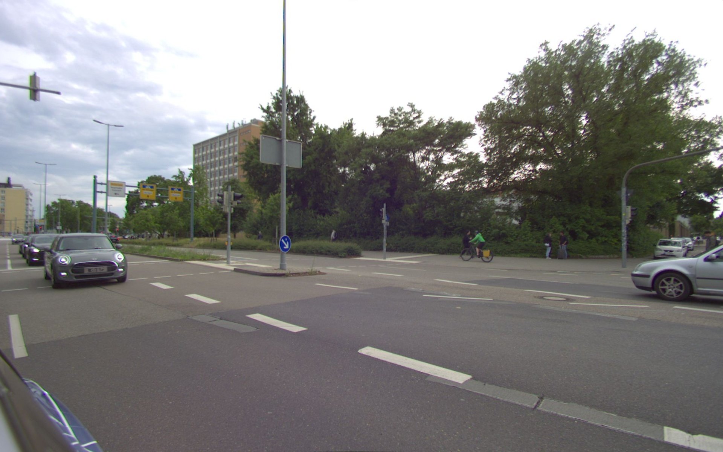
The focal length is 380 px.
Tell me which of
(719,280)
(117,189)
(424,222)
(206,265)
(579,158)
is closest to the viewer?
(719,280)

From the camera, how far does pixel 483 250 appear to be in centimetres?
2138

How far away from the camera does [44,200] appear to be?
58.5 meters

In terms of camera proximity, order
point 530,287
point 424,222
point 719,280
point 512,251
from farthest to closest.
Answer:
1. point 424,222
2. point 512,251
3. point 530,287
4. point 719,280

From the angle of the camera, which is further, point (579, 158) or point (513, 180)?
point (513, 180)

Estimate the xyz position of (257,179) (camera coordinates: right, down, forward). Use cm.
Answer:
(-1192, -535, 4535)

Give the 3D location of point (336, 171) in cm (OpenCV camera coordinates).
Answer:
(-205, -553, 4052)

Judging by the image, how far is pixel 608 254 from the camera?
26.2 metres

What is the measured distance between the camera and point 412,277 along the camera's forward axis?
1315 centimetres

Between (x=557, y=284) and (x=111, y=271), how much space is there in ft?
43.7

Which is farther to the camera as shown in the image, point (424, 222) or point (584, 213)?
point (424, 222)

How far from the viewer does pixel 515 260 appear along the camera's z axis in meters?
23.1

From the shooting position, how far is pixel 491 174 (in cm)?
3189

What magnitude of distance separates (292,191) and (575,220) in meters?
30.7

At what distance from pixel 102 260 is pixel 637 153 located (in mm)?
28357

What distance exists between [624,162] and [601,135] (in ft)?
8.63

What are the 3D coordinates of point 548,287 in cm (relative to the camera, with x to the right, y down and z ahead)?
(546, 173, 1065)

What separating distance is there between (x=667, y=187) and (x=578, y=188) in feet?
48.0

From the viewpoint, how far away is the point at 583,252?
25456mm

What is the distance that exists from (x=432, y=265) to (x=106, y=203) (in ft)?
112

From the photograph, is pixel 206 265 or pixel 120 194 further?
pixel 120 194

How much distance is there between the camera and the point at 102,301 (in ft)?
26.4

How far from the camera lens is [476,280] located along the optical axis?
12500 mm
